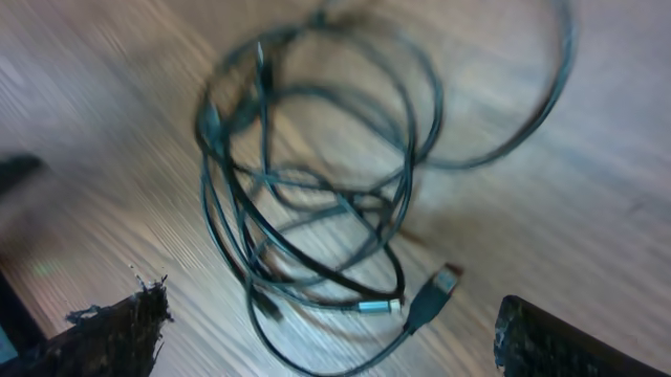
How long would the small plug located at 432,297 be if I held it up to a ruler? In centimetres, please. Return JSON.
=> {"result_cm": 5}
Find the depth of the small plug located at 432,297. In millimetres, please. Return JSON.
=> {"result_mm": 216}
